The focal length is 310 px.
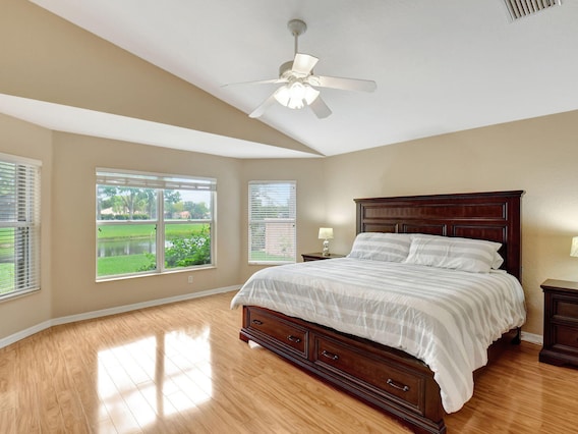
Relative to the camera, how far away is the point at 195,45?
295 centimetres

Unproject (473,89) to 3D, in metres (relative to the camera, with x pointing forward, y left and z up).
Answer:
(3.06, -1.80, 1.25)

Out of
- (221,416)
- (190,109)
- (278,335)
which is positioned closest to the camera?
(221,416)

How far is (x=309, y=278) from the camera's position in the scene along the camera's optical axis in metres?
2.78

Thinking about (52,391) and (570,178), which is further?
(570,178)

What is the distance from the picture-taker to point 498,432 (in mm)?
1980

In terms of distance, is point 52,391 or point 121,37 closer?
point 52,391

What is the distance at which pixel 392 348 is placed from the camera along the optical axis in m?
2.13

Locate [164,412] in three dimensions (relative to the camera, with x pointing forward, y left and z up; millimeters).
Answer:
(2100, 874, -1363)

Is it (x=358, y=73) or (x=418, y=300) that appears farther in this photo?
(x=358, y=73)

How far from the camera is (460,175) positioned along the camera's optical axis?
3941 millimetres

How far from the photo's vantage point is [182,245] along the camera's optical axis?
494 cm

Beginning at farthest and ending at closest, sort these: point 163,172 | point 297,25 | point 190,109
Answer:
point 163,172 → point 190,109 → point 297,25

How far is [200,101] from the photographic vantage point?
376 cm

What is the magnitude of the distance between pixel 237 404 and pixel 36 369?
76.2 inches

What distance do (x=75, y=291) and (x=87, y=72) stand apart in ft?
8.81

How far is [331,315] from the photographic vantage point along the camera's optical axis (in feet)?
8.05

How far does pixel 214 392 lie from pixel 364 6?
310 centimetres

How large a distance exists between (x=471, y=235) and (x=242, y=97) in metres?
3.24

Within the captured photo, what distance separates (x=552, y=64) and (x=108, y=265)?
5323 mm

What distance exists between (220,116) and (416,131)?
2.59 m

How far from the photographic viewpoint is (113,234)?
4.22m

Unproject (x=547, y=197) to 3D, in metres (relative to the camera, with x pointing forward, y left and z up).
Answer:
(3.33, -2.72, 0.21)
